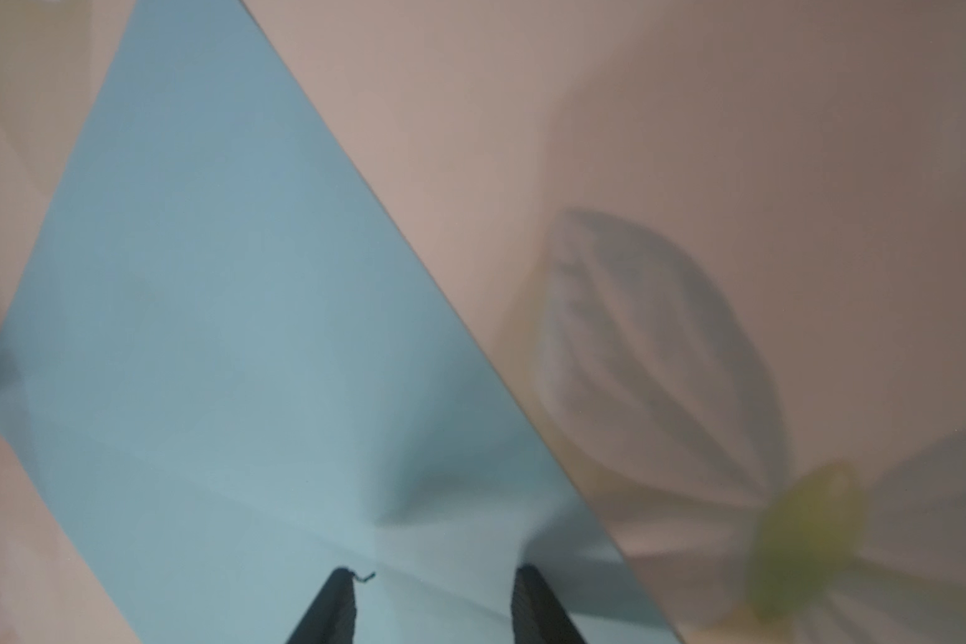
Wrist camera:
Forward gap along the gripper's axis between gripper tips and the blue sheet at (234,340)? Use a full sentence.

The approach depth from the fingertips to the blue sheet at (234,340) is about 3.9 cm.

Is the blue sheet at (234,340) further left than the gripper is? (yes/no)

Yes.

